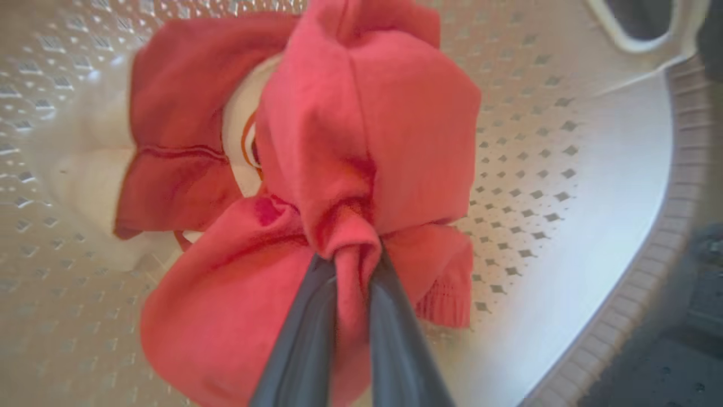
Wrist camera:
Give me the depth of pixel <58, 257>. ~15.0 cm
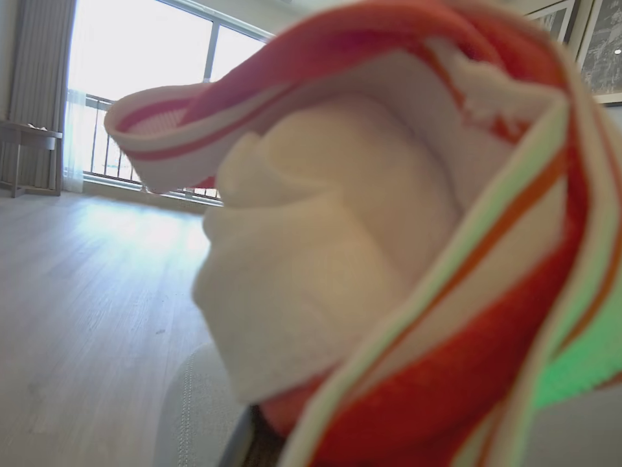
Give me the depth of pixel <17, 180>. ~255.7 cm
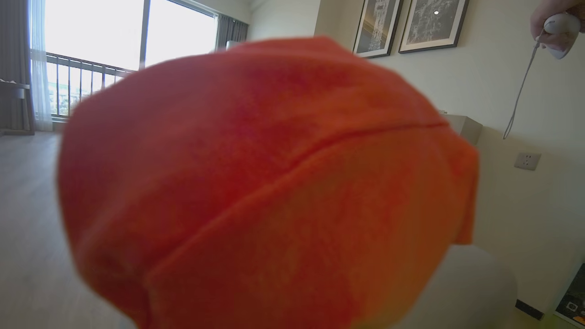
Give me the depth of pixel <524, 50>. ~100.3 cm
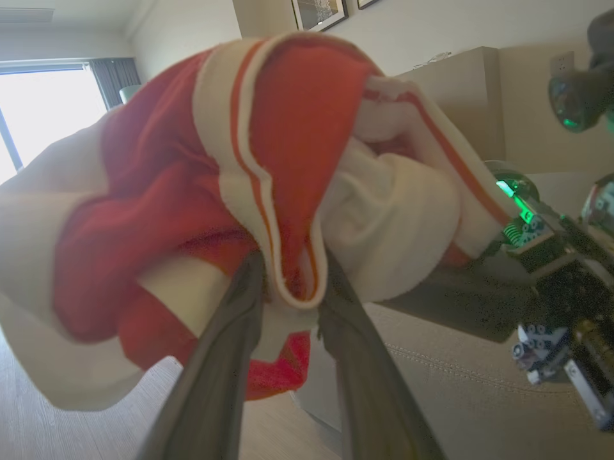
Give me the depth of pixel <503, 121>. ~143.1 cm
